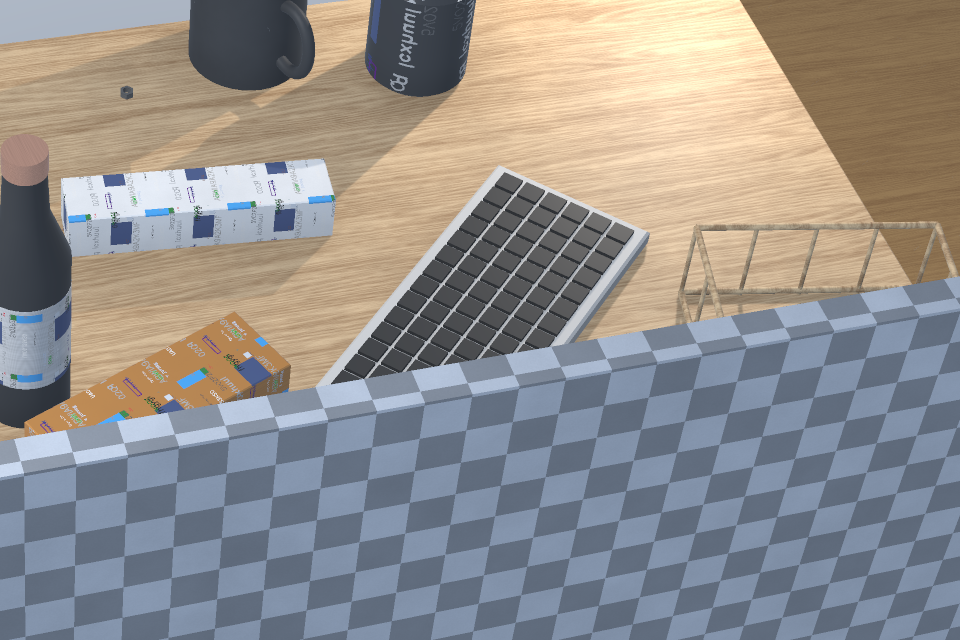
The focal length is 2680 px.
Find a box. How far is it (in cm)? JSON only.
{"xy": [197, 207], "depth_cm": 194.6}
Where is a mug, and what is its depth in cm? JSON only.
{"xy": [250, 42], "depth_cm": 206.2}
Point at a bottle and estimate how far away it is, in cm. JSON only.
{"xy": [32, 287], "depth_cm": 173.4}
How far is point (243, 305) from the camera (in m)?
1.936
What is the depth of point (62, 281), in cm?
174.9
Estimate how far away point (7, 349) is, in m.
1.776
